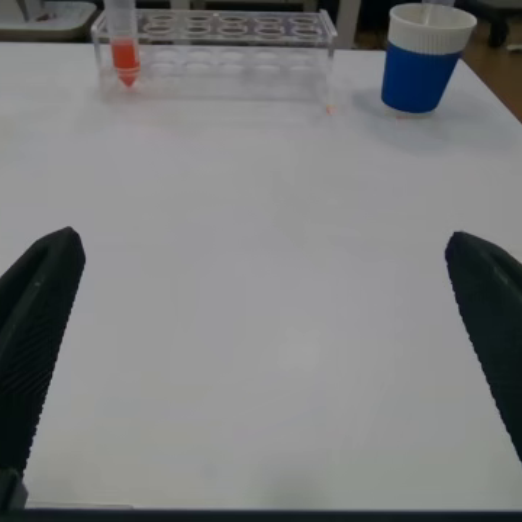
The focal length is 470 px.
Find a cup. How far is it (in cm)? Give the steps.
Location: (431, 28)
Endpoints: (386, 55), (456, 62)
Apparent span = sqrt((456 - 386)^2 + (62 - 55)^2) = 70 px
True span: about 6.6 cm
Distance from the camera = focal length * true span / apparent span = 470 * 6.6 / 70 = 44.3 cm
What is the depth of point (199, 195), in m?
0.388
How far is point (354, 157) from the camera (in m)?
0.432
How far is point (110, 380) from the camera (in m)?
0.262
